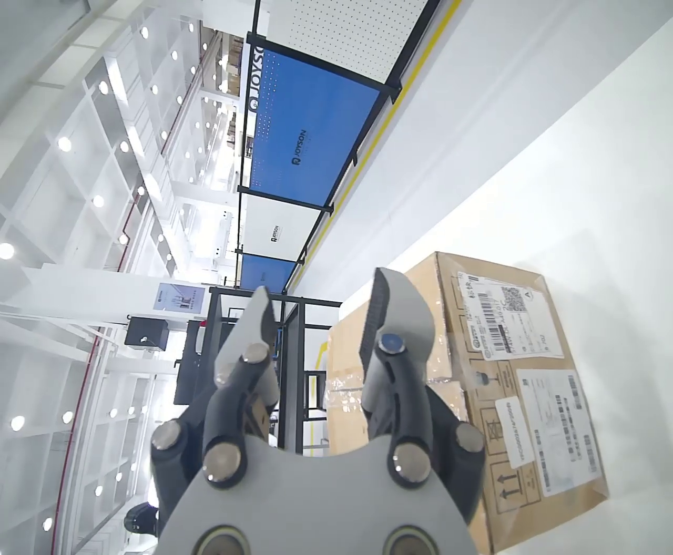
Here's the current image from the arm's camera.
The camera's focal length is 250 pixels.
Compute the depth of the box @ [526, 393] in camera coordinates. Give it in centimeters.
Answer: around 22cm
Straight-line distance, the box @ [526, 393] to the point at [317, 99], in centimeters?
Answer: around 237cm
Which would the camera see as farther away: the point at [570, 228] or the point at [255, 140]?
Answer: the point at [255, 140]
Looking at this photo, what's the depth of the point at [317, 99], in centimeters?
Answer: around 199cm
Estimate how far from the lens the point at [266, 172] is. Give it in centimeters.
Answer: around 260cm
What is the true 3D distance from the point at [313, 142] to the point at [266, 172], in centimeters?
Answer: around 60cm
